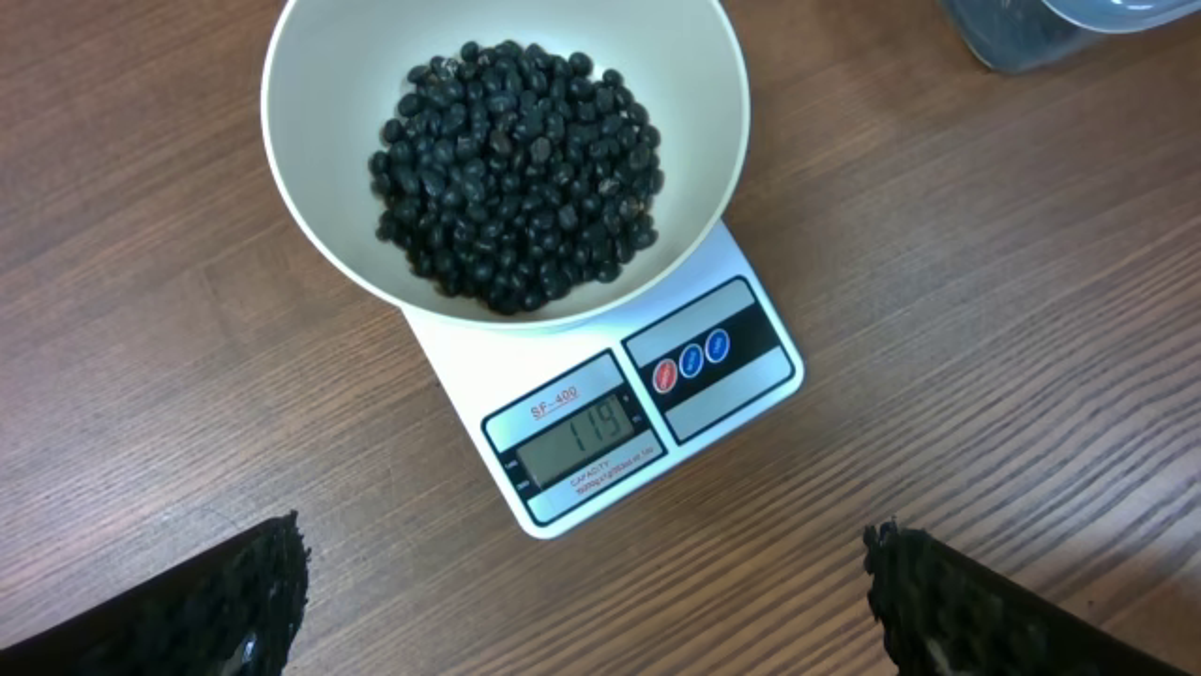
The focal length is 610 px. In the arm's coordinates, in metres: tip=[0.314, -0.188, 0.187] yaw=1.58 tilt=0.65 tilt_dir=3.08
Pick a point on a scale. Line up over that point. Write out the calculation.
Scale: at (586, 436)
Where the gripper would land: (577, 489)
Offset right in the image ≈ 0.003 m
Offset up in the image ≈ 0.024 m
Image right, in the arm's axes = (cos(yaw), sin(yaw)) = (cos(1.58), sin(1.58)) = (-0.009, 1.000)
Image up, in the arm's axes = (-sin(yaw), cos(yaw)) = (-1.000, -0.009)
Move = offset right × image right + offset up × image up = 0.003 × (-0.009, 1.000) + 0.024 × (-1.000, -0.009) = (-0.024, 0.003) m
New position = tip + move = (0.314, -0.188) + (-0.024, 0.003) = (0.290, -0.185) m
Length of the move = √((-0.024)² + 0.003²) = 0.024 m
Already lined up (within 0.02 m)? 0.024 ≥ 0.02, so no
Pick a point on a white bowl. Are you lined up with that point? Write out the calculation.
White bowl: at (310, 188)
Where the gripper would land: (577, 489)
Offset right in the image ≈ -0.098 m
Offset up in the image ≈ 0.107 m
Image right, in the arm's axes = (cos(yaw), sin(yaw)) = (cos(1.58), sin(1.58)) = (-0.009, 1.000)
Image up, in the arm's axes = (-sin(yaw), cos(yaw)) = (-1.000, -0.009)
Move = offset right × image right + offset up × image up = -0.098 × (-0.009, 1.000) + 0.107 × (-1.000, -0.009) = (-0.106, -0.099) m
New position = tip + move = (0.314, -0.188) + (-0.106, -0.099) = (0.208, -0.287) m
Length of the move = √((-0.106)² + (-0.099)²) = 0.145 m
Lined up (within 0.02 m)? 0.145 ≥ 0.02, so no
